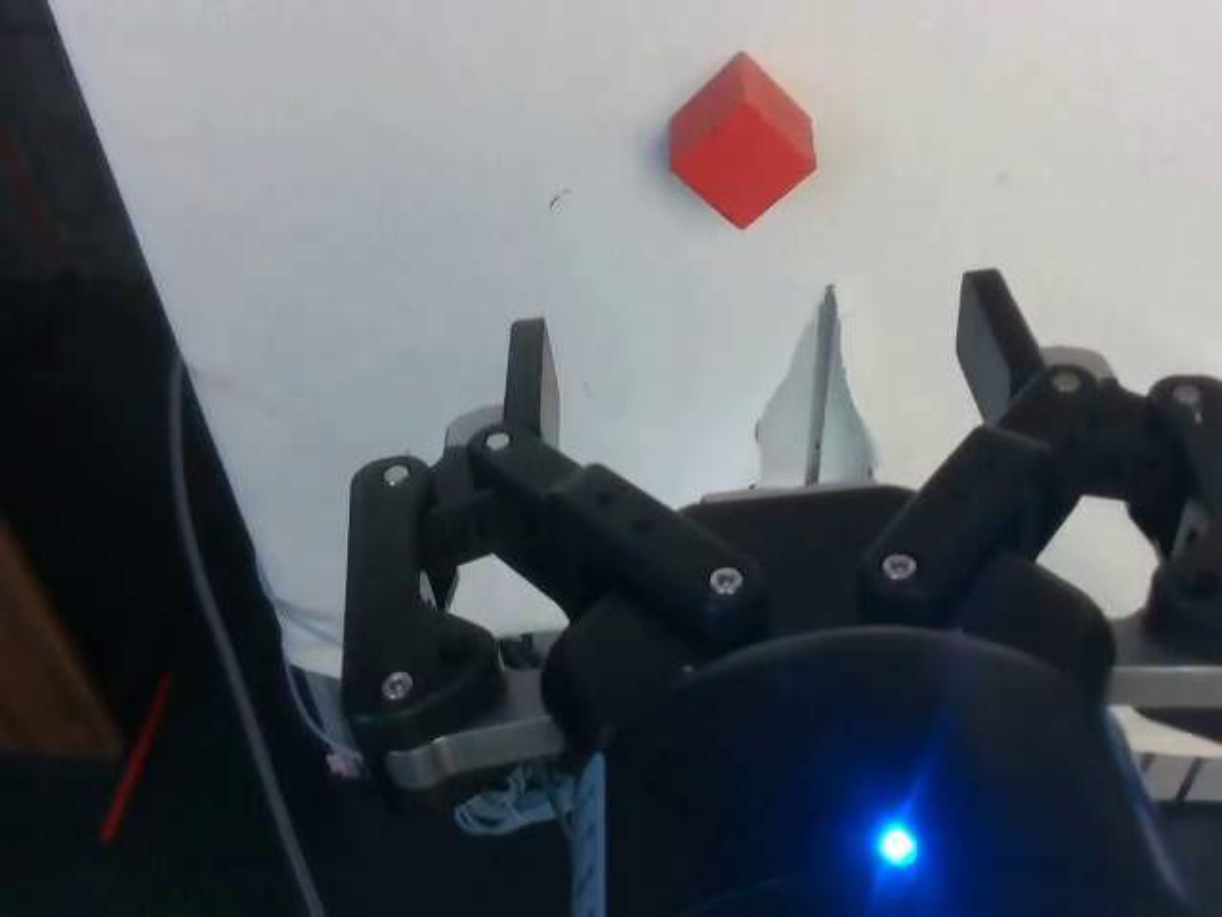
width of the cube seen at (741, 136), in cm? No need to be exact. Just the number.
6
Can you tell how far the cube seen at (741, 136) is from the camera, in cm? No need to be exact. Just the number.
52
